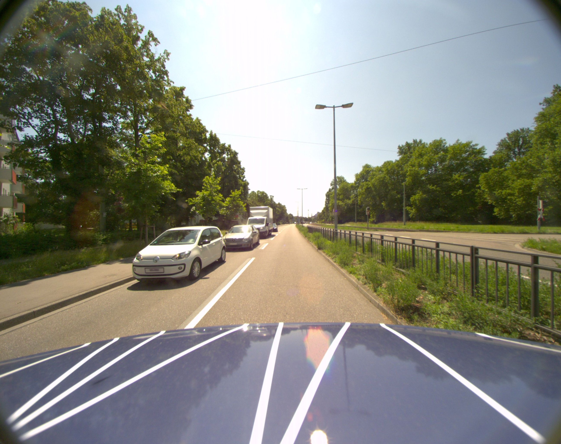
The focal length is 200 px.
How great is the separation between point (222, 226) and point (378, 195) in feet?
178

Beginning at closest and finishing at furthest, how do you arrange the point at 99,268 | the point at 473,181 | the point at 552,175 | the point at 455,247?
the point at 99,268 → the point at 455,247 → the point at 552,175 → the point at 473,181

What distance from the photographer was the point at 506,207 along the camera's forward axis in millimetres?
35172

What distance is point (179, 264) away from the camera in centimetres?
522

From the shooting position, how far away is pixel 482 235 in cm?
1852

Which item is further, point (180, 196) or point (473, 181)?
point (473, 181)

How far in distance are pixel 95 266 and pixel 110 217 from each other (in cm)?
1025

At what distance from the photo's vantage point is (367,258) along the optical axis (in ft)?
22.4

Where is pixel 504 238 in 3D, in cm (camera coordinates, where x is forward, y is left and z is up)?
(1610, -1819, -113)

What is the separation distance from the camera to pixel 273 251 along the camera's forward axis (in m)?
11.1

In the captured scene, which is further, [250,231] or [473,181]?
[473,181]

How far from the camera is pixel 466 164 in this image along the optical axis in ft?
163

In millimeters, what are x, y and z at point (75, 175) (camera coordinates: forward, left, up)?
(10572, 11080, 2602)

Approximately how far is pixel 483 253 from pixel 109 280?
621 inches

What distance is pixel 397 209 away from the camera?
6050cm

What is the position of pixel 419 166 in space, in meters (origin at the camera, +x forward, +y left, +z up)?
(56.43, -39.39, 16.50)

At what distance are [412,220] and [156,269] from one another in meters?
64.8

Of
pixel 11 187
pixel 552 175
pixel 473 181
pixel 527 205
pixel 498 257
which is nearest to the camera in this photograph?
pixel 498 257

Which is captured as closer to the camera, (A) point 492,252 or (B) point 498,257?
(B) point 498,257

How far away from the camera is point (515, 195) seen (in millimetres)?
32666

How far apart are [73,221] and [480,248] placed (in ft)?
75.8

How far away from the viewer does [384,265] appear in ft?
19.0

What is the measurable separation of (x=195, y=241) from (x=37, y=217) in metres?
68.0
